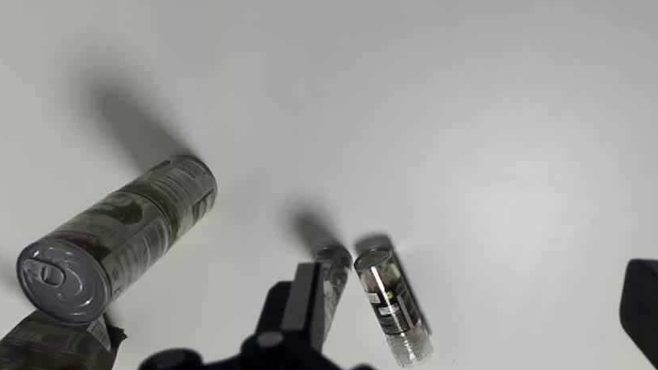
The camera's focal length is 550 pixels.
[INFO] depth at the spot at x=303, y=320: 12.2cm
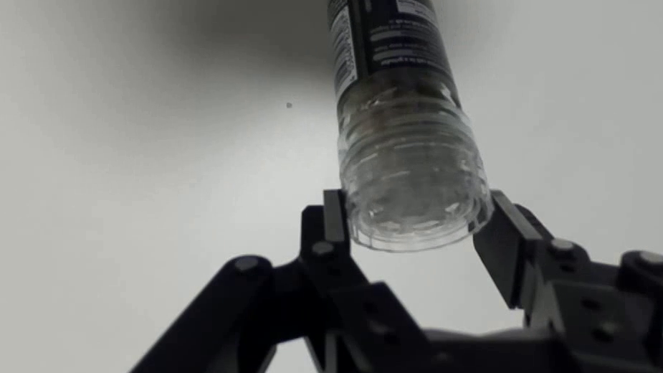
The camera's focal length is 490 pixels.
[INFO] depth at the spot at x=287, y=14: 23.1cm
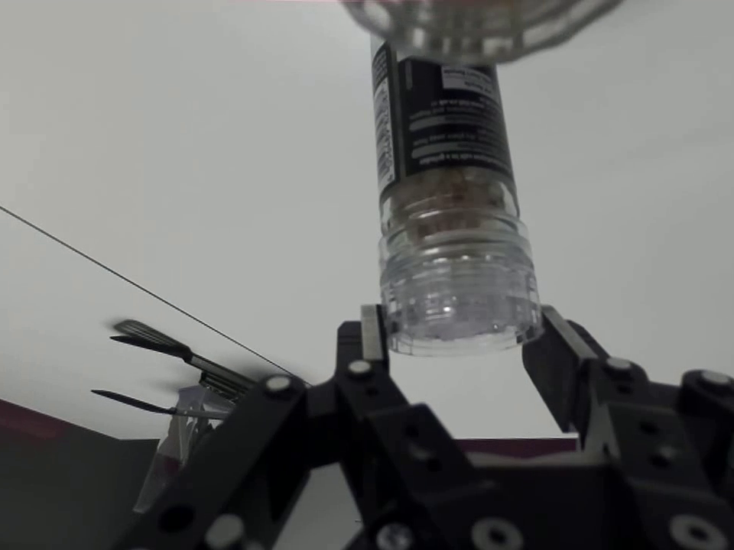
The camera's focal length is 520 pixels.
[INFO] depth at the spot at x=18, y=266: 46.3cm
